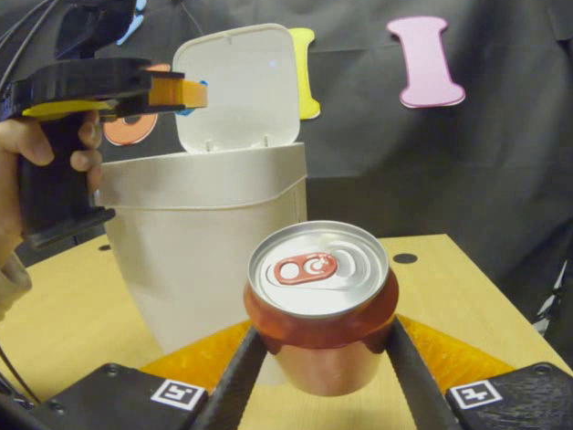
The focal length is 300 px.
<question>For my depth test, please say which of the point at (418, 140) and the point at (460, 260) is the farther object.</question>
<answer>That would be the point at (418, 140).</answer>
<question>Distance from camera to the point at (196, 65) minus distance to the point at (276, 332): what is it? A rough figure will do.</question>
<answer>I'd say 0.26 metres.</answer>
<question>depth of the point at (493, 227)
A rough figure will do.</question>
<answer>Depth: 0.64 metres.</answer>
